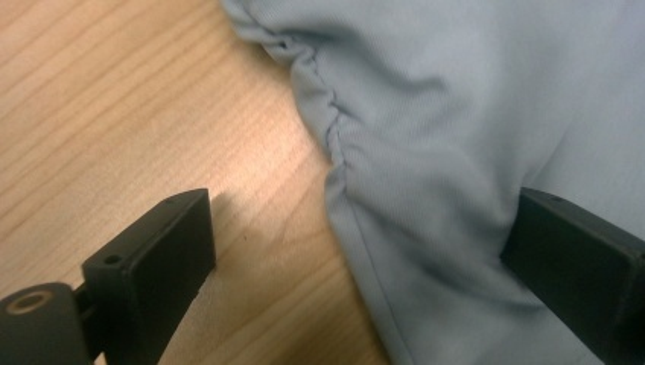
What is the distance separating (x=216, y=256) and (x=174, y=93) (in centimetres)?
5.5

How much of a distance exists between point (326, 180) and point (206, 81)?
5.2cm

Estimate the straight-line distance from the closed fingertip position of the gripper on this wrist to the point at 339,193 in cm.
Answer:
2.2

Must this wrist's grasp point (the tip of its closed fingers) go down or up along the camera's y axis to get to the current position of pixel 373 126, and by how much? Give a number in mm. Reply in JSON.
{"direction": "up", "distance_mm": 23}

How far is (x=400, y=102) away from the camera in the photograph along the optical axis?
92 mm

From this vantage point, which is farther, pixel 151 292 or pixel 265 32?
pixel 265 32

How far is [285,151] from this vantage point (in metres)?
0.108

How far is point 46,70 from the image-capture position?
0.107 meters

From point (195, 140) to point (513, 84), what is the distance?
9.8 centimetres

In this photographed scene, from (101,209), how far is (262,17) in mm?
78

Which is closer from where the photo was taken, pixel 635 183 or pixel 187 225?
pixel 187 225

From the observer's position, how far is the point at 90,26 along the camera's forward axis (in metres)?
0.109

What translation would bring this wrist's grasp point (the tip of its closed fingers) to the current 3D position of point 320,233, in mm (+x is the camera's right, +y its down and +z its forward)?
(-10, 9, -7)

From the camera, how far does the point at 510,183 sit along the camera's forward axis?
90mm

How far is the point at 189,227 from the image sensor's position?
0.075m

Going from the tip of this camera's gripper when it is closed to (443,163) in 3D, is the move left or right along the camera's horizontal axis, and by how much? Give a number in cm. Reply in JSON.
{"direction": "right", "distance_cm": 2.2}

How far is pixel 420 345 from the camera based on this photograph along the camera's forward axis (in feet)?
0.291

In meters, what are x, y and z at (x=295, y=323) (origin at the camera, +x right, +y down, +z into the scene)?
(-0.009, 0.045, 0.105)

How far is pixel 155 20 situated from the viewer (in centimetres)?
11.0

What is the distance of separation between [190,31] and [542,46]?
11.1 centimetres

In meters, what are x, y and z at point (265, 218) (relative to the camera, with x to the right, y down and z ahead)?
(-0.018, 0.011, 0.107)

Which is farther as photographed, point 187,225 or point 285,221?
point 285,221

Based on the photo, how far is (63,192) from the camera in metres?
0.105

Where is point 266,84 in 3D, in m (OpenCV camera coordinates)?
(-0.019, -0.033, 0.110)

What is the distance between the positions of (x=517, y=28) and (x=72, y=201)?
0.147m
